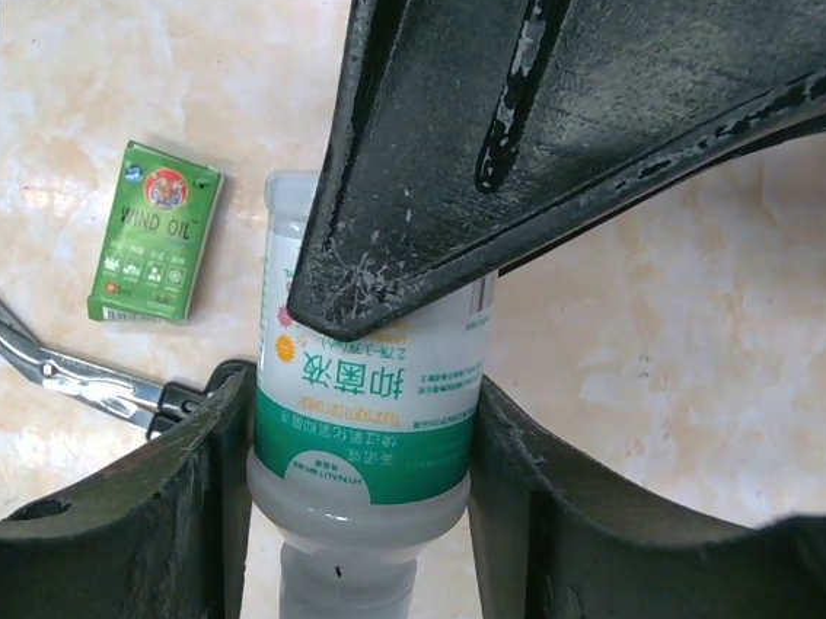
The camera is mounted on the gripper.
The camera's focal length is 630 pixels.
Could you estimate how far the green label at [367, 412] is from the fingertips of the gripper? Roughly is fine.

46 mm

